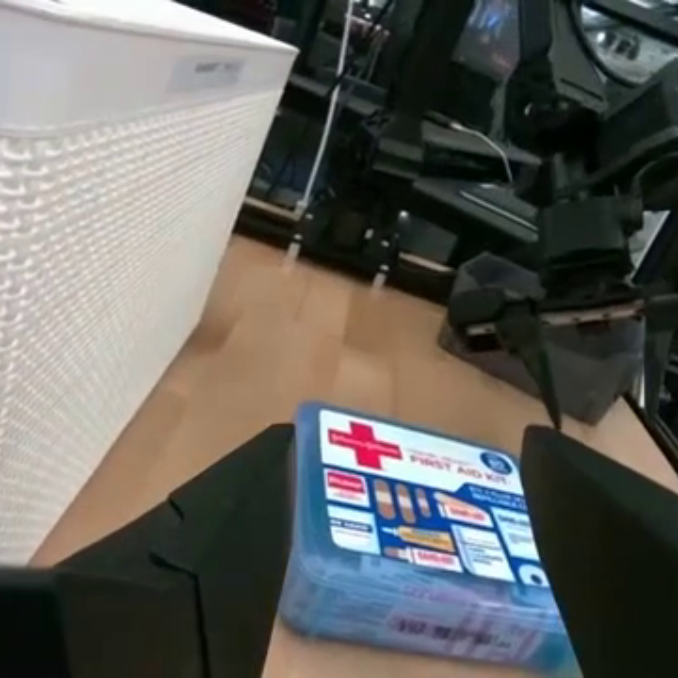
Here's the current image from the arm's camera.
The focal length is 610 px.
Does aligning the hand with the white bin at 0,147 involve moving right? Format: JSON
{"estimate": false}

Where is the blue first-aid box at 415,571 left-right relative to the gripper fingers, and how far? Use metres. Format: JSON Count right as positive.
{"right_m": 0.020}

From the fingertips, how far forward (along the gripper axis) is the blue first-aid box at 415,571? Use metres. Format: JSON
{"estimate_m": 0.132}

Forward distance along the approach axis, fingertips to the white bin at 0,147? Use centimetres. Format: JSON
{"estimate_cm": 3.2}

